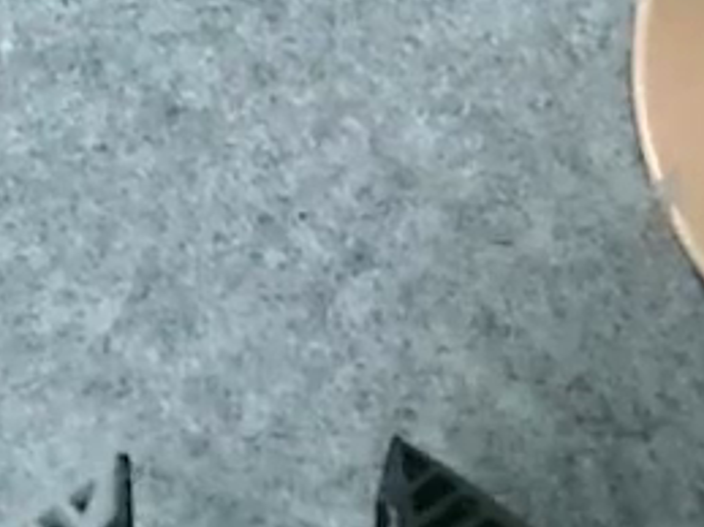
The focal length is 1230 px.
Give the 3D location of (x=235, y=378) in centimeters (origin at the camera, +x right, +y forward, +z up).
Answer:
(-1.8, 18.5, -1.7)

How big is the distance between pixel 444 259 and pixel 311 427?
1.32 inches

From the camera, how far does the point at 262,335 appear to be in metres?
0.18

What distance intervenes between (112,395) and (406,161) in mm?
58

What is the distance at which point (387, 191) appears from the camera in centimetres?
19.4

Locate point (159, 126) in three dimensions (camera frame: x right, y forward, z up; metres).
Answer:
(-0.030, 0.190, 0.021)

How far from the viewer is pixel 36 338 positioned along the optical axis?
0.594 ft

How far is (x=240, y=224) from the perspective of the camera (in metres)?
0.19

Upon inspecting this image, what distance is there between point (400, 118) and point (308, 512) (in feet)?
0.21

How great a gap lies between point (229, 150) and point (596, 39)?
2.38 inches

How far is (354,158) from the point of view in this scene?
194mm

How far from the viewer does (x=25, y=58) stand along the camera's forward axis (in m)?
0.19

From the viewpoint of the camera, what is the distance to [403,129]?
19.6 cm

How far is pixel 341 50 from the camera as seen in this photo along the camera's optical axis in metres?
0.20

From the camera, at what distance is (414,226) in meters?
0.19

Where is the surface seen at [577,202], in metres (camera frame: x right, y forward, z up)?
(0.034, 0.193, 0.009)
